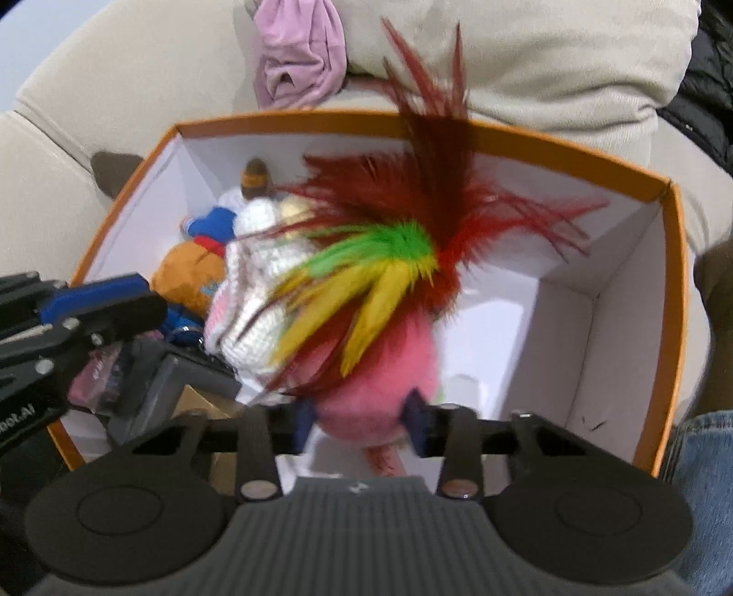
<question>what's the real distance the surface at (293,69) to the pink feathered toy @ (380,358)
Measure in millimeters.</question>
<answer>334</answer>
<question>If I drew a straight line from the surface at (203,88) to the surface at (194,302), how long would it be? Measure in millimeters.</question>
<answer>280</answer>
<question>Checking: how far is the surface at (238,192) from the surface at (314,323)? Measure in millimeters.</question>
<answer>158</answer>
<question>Give me the depth of the surface at (194,302). Measure in millimeters.</question>
<answer>208</answer>
<question>Figure out the depth difference between the surface at (293,69) and the closer pink feathered toy @ (380,358)
Measure in millimeters.</question>
<answer>178</answer>
